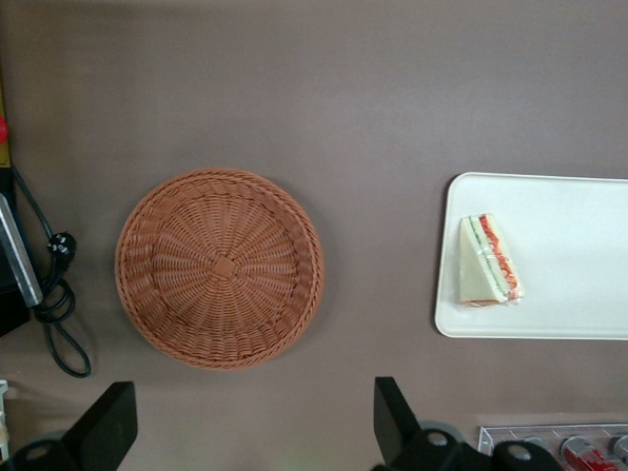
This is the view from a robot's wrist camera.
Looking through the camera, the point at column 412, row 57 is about 0.603m away.
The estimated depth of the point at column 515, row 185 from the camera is 0.640m.
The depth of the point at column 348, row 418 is 0.684m.
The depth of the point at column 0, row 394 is 0.628m.
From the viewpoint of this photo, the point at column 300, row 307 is 0.604m away.
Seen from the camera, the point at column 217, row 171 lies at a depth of 0.551m.
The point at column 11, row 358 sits 0.633m from the camera.
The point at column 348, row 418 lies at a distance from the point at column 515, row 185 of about 0.467m.
